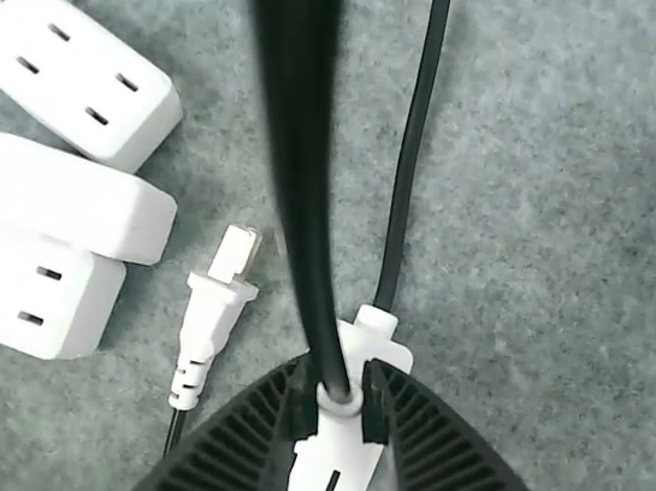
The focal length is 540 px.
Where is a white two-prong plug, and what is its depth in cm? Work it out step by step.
Position in the image: (220, 294)
Endpoints: (173, 375), (252, 230)
Size in the image = √((252 − 173)² + (375 − 230)²) = 165 px
True size ≈ 4.6 cm
Depth = focal length × true size / size in the image = 540 × 4.6 / 165 = 15.1 cm
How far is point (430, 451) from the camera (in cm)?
9.8
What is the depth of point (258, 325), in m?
0.163
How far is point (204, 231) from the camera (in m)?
0.163
